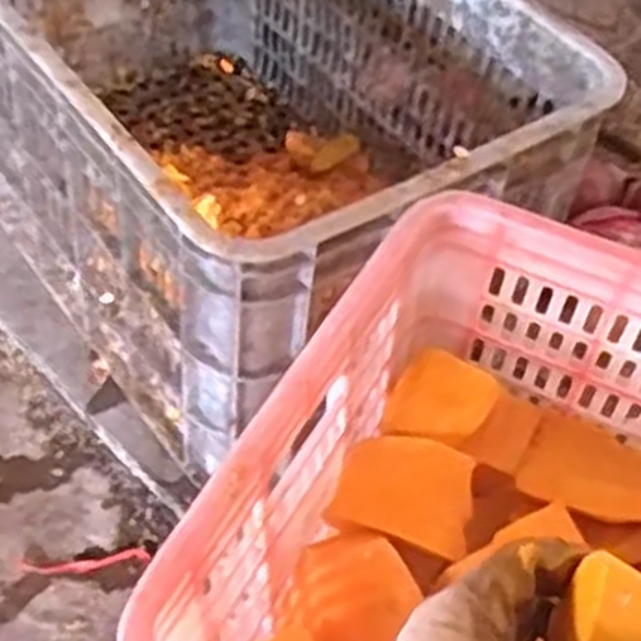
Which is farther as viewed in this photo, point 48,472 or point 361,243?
point 48,472

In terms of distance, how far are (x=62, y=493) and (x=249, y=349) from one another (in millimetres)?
299

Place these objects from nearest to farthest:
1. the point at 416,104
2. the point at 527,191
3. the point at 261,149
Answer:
the point at 527,191 < the point at 416,104 < the point at 261,149

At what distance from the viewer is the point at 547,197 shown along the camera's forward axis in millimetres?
779

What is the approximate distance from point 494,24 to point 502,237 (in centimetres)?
26.0

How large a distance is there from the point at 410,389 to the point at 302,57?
0.506 m

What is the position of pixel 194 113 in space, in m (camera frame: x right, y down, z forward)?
(-0.135, -0.221, 1.123)

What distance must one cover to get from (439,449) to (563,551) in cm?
31.3

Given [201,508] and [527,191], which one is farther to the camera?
[527,191]

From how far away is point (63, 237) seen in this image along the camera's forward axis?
87.8 cm

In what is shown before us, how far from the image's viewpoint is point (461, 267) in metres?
0.686

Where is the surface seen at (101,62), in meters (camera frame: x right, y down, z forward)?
(-0.232, -0.274, 1.113)

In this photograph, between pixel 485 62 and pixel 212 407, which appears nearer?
pixel 212 407

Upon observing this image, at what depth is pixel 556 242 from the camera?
0.633 meters

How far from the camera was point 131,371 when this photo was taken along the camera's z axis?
34.57 inches

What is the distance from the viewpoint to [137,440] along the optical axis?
890 millimetres

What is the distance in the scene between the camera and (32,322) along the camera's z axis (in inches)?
37.98

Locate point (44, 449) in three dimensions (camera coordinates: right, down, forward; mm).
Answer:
(-246, 115, 932)

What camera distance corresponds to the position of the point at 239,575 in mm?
592

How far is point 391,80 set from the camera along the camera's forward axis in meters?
0.979

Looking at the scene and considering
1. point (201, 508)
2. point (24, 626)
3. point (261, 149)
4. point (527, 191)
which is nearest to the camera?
point (201, 508)

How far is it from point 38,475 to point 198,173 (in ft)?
1.005

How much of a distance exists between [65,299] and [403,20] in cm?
39.1
